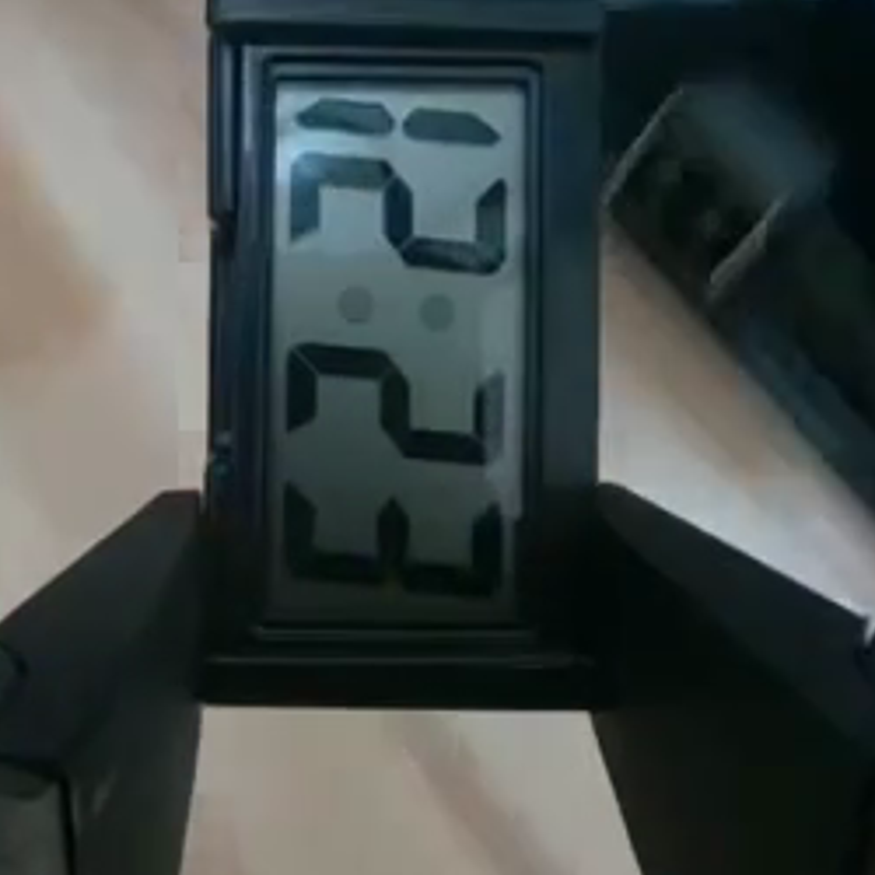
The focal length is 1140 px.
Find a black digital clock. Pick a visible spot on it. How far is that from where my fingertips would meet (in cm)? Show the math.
Where the fingertips would meet: at (403, 542), depth ≈ 11.0 cm
Black digital clock: at (404, 173), depth ≈ 9.9 cm
Ahead = object depth − fingertip depth = 9.9 − 11.0 = -1.1 cm
Right of the fingertips ≈ -0.1 cm
Down from the fingertips ≈ -3.4 cm
Straight-line distance = √(ahead² + right² + down²) = √((-1.1)² + (-0.1)² + (-3.4)²) = 3.6 cm
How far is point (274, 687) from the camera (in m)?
0.097
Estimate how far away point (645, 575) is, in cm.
8.6
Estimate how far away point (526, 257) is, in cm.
9.8
